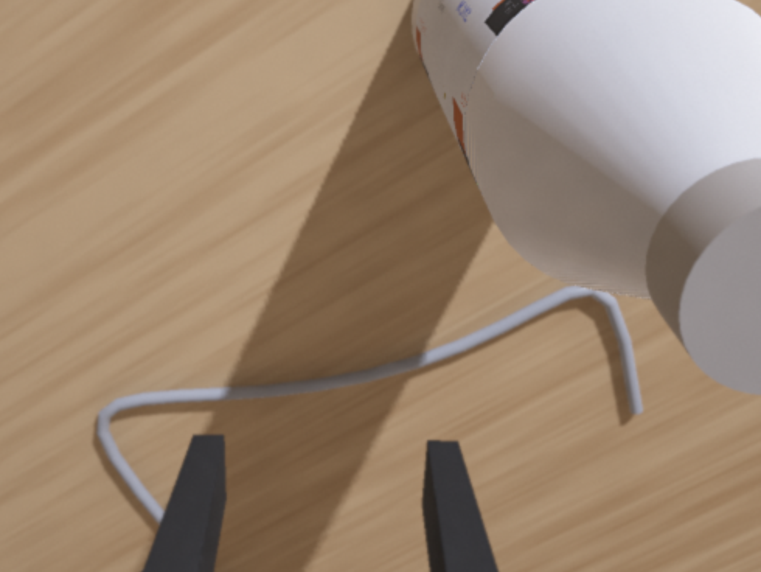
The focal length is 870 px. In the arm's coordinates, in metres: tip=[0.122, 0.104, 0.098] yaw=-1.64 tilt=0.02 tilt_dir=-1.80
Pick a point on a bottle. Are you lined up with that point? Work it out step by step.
Bottle: pixel (639, 143)
Where the gripper would land: (321, 118)
Error right in the picture ≈ 0.049 m
Error up in the picture ≈ 0.047 m (measured in the arm's xy plane; from this camera angle, the point appears below the landing spot)
Picture right, in the arm's axes = (cos(yaw), sin(yaw)) = (cos(-1.64), sin(-1.64)) = (-0.069, -0.998)
Picture up, in the arm's axes = (-sin(yaw), cos(yaw)) = (0.998, -0.069)
Move = error right × picture right + error up × picture up = 0.049 × (-0.069, -0.998) + 0.047 × (0.998, -0.069) = (0.044, -0.052) m
New position = tip + move = (0.122, 0.104) + (0.044, -0.052) = (0.166, 0.052) m
Length of the move = √(0.044² + (-0.052)²) = 0.068 m
Lined up (within 0.02 m)? 0.068 ≥ 0.02, so no
